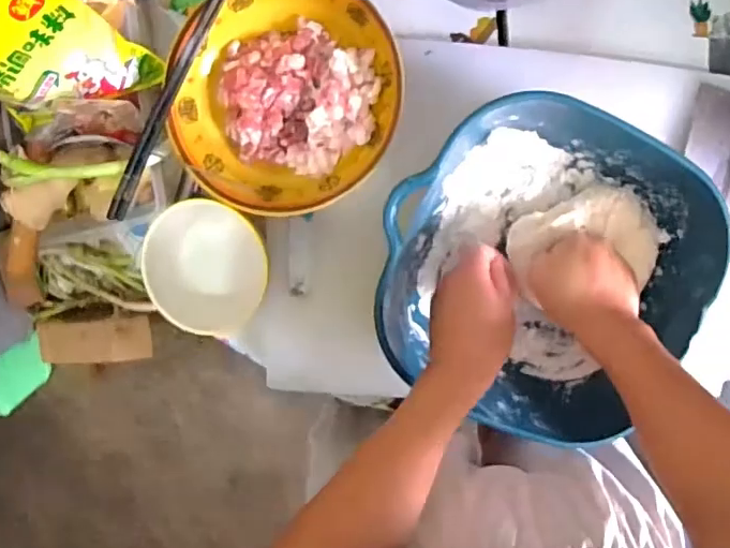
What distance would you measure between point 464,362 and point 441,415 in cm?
4.0

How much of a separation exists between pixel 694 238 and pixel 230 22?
0.420 m

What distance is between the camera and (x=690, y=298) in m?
0.498

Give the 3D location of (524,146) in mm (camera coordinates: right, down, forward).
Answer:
(134, -108, 542)

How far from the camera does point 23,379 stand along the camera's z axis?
3.862ft

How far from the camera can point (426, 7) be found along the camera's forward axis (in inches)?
21.11

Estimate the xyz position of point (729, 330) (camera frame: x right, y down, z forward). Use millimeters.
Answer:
(359, 62, 587)

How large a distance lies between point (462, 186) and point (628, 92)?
0.553 feet

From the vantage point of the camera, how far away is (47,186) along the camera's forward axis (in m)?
0.487

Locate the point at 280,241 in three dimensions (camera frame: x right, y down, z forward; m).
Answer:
(-0.075, -0.028, 0.582)

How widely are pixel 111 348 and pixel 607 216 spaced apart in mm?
866

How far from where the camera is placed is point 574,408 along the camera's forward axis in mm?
542

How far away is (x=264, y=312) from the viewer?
59.7 centimetres

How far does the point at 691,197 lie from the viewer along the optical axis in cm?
49.1

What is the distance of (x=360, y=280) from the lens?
59.4 centimetres

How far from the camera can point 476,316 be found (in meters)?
0.456

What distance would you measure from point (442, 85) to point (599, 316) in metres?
0.234
